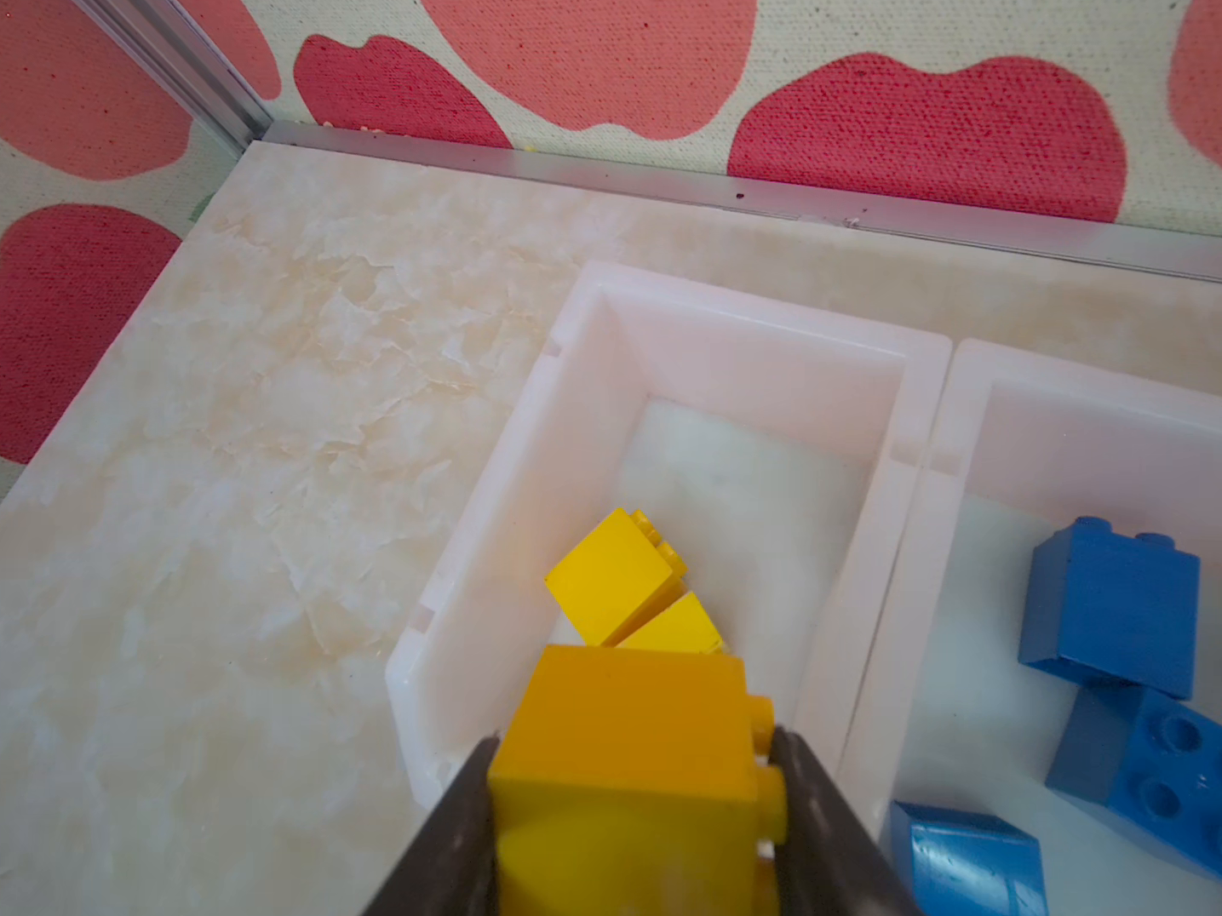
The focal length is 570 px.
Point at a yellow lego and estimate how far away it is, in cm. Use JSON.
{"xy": [636, 798], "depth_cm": 7.9}
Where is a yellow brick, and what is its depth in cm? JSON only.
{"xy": [681, 628], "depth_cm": 19.0}
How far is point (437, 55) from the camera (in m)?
0.34
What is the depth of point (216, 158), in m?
0.48
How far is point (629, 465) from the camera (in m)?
0.25
